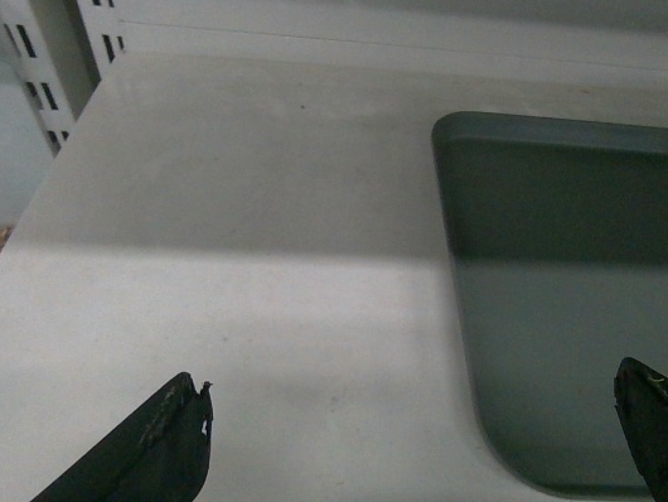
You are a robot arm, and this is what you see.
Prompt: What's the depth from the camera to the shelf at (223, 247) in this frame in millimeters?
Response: 279 mm.

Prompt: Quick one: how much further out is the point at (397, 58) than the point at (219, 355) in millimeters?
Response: 176 mm.

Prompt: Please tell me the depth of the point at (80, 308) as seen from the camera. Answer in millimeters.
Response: 248 mm.

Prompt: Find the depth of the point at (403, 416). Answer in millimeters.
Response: 217 mm.

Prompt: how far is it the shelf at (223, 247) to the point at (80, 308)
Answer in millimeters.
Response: 75 mm.

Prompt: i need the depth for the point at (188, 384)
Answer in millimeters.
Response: 94 mm.

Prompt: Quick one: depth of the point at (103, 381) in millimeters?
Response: 223 mm.

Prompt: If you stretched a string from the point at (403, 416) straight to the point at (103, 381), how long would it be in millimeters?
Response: 131 mm.

